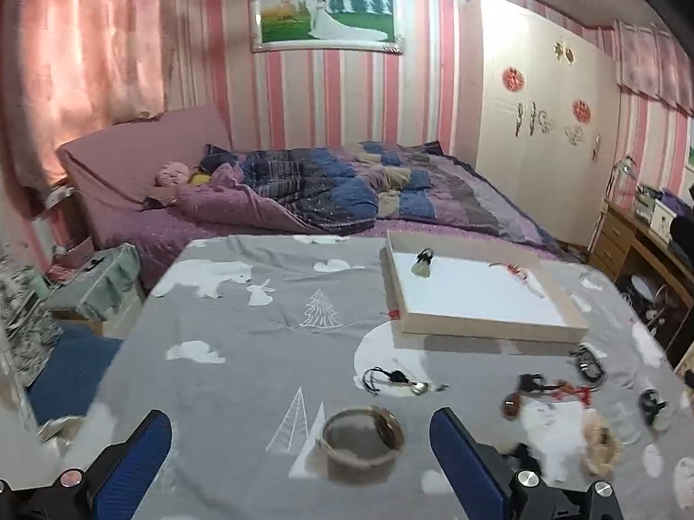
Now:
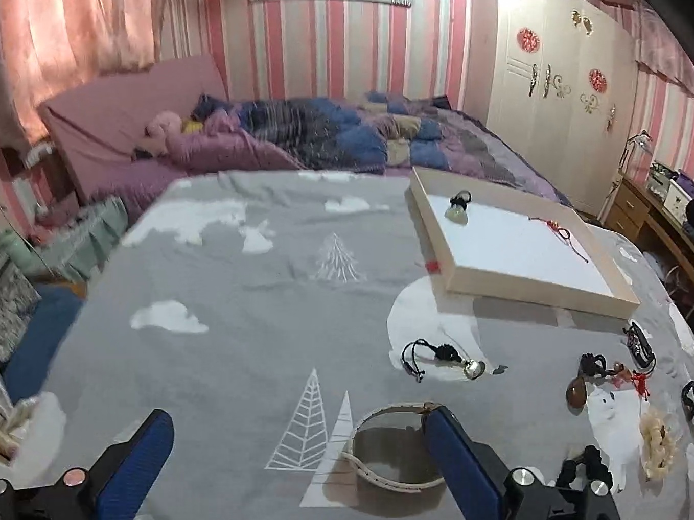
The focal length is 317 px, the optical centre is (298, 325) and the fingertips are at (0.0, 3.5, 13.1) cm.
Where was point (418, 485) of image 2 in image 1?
[369, 462]
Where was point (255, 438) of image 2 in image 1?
[259, 432]
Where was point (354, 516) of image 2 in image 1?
[325, 484]
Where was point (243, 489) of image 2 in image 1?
[249, 465]
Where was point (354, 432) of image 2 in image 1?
[326, 428]
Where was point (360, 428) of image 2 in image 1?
[330, 425]
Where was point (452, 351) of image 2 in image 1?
[401, 375]
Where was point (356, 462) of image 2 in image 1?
[327, 447]
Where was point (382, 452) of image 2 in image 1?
[345, 441]
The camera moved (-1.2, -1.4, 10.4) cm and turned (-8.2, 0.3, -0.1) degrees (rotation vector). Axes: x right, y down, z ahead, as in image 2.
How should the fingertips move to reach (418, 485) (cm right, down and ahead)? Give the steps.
Match in image 1: (369, 462)
Lens distortion: too large to triangulate
Depth by eye ≈ 16.3 cm
Right of the camera ≈ 7.2 cm
Down from the camera ≈ 9.6 cm
From the fingertips = (right, down, depth) − fingertips = (7.2, 9.6, 16.3) − (0.0, 3.5, 13.1) = (7.2, 6.1, 3.2) cm
Is that point where the fingertips would close? no
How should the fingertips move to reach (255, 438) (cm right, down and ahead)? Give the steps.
Match in image 1: (259, 432)
Lens distortion: small
Without the rotation = (259, 432) rotated by (8.2, -0.3, 0.1) degrees = (259, 383)
Parallax in y = 383 − 438 = -55 px
Pixels from centre = 383 − 325 = 58 px
Depth = (focal length × move down − pixels from centre × move ahead) / parallax = (317 × (-1.4) − 58 × 10.4) / (-55) = (-443.8 − 603.2) / (-55) = -1047 / (-55) = 19.0 cm
Right of the camera ≈ -2.7 cm
Down from the camera ≈ 7.2 cm
From the fingertips = (right, down, depth) − fingertips = (-2.7, 7.2, 19.0) − (0.0, 3.5, 13.1) = (-2.7, 3.7, 5.9) cm
Is that point where the fingertips would close? no
